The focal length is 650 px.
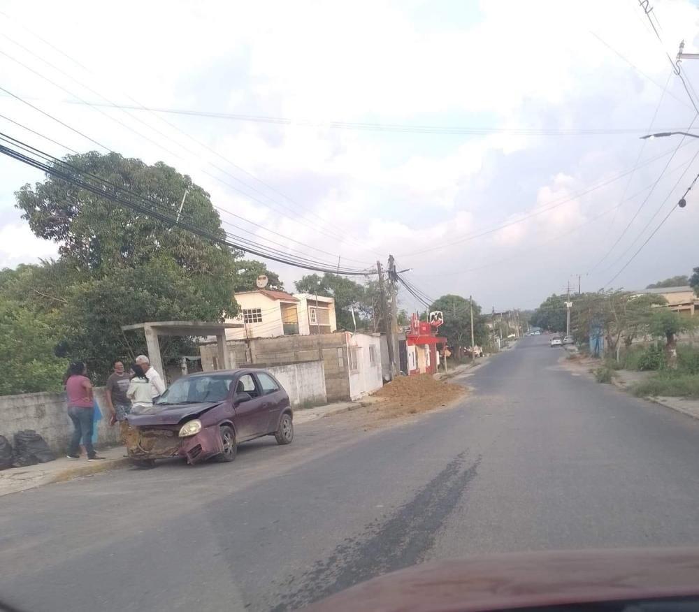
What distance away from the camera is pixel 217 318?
24.4 meters

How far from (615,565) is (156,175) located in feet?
77.5

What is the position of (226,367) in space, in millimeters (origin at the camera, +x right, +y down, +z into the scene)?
(-3562, 1796, 18938)

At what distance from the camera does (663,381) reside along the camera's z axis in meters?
21.2

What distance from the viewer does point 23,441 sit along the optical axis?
430 inches

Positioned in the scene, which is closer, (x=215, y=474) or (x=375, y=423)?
(x=215, y=474)

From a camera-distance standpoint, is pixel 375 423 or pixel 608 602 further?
pixel 375 423

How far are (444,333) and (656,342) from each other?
39.0 m

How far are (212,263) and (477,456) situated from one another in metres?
17.2

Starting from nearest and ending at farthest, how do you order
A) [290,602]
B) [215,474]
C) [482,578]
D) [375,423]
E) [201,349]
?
[482,578]
[290,602]
[215,474]
[375,423]
[201,349]

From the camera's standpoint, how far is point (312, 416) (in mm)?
20578

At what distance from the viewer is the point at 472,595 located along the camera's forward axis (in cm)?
219

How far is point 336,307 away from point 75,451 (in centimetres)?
5104

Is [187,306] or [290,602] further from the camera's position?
[187,306]

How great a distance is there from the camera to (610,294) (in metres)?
41.7

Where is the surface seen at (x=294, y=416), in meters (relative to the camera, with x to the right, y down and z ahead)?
(-1.73, 3.46, 20.52)

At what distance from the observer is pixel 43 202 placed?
80.9 ft

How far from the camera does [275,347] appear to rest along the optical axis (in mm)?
29469

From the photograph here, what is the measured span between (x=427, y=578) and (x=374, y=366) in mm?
31152

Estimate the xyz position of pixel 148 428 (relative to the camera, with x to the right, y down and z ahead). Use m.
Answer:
(-3.19, 1.94, 10.34)

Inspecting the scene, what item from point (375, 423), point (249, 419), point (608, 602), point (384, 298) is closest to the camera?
point (608, 602)

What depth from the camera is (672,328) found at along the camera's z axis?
2700 centimetres

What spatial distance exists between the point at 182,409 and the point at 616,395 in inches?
672
